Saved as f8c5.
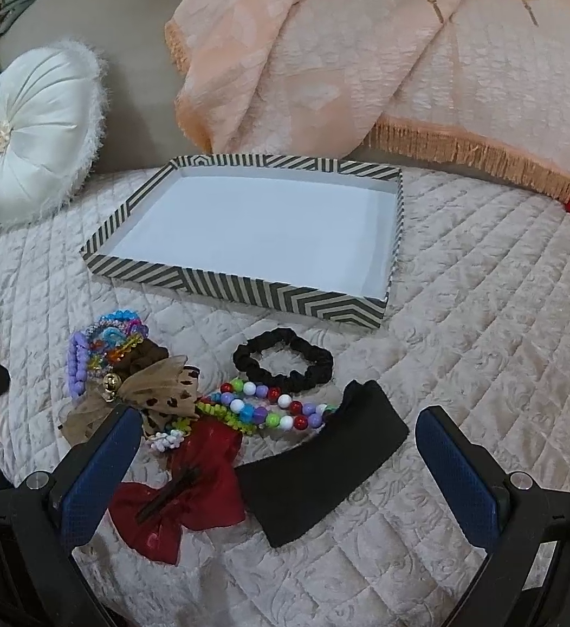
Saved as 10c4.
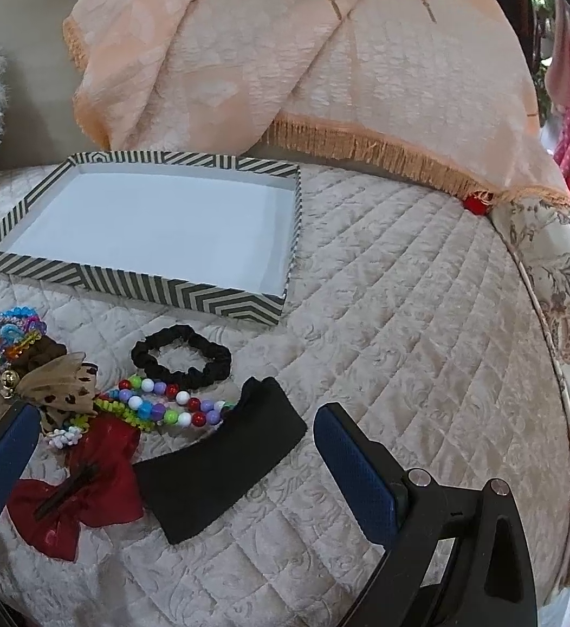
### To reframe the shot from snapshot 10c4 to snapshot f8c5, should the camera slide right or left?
Left.

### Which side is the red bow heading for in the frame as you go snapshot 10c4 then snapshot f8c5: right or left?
Right.

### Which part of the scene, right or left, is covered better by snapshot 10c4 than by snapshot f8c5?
Right.

